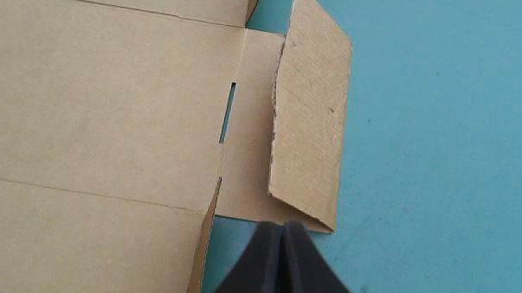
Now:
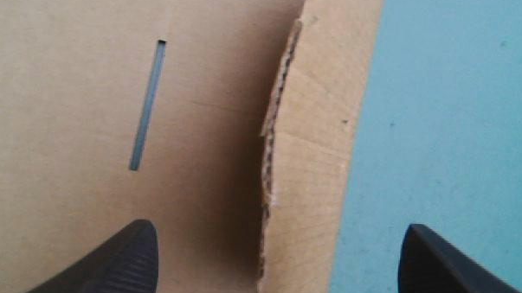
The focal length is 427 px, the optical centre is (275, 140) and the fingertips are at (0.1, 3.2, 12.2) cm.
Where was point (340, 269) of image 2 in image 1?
[344, 204]
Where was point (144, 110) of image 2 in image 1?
[225, 115]
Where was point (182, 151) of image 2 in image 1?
[245, 134]
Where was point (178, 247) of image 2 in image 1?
[245, 183]
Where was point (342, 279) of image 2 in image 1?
[346, 211]
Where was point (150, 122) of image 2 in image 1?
[228, 121]
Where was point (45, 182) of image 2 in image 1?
[179, 148]
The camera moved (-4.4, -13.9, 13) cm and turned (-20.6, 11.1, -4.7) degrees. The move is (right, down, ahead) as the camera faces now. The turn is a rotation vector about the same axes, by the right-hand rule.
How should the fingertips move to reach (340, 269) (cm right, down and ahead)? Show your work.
Match in image 1: (344, 204)
Lens distortion: small
Corrected for the turn = (344, 204) rotated by (20.6, -11.1, 4.7) degrees = (261, 51)
Disparity in y = 51 - 269 = -218 px
Pixels from centre = 51 - 140 = -89 px
Depth = (focal length * move down - pixels from centre * move ahead) / disparity = (427 * (-13.9) - (-89) * 13) / (-218) = (-5935.3 - (-1157)) / (-218) = -4778.3 / (-218) = 21.9 cm
Right of the camera = (x - centre x) * depth / focal length = (340 - 275) * 21.9 / 427 = 3.3 cm
Down from the camera = (y - centre y) * depth / focal length = (269 - 140) * 21.9 / 427 = 6.6 cm
From the fingertips = (right, down, depth) - fingertips = (3.3, 6.6, 21.9) - (0.1, 3.2, 12.2) = (3.2, 3.4, 9.7) cm
Between the fingers? no
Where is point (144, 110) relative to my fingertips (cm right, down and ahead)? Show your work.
Match in image 1: (225, 115)
Lens distortion: small
Corrected for the turn = (225, 115) rotated by (20.6, -11.1, 4.7) degrees = (137, -64)
Disparity in y = -64 - 110 = -174 px
Pixels from centre = -64 - 140 = -204 px
Depth = (focal length * move down - pixels from centre * move ahead) / disparity = (427 * (-13.9) - (-204) * 13) / (-174) = (-5935.3 - (-2652)) / (-174) = -3283.3 / (-174) = 18.9 cm
Right of the camera = (x - centre x) * depth / focal length = (144 - 275) * 18.9 / 427 = -5.8 cm
Down from the camera = (y - centre y) * depth / focal length = (110 - 140) * 18.9 / 427 = -1.3 cm
From the fingertips = (right, down, depth) - fingertips = (-5.8, -1.3, 18.9) - (0.1, 3.2, 12.2) = (-5.9, -4.5, 6.7) cm
Between the fingers? no
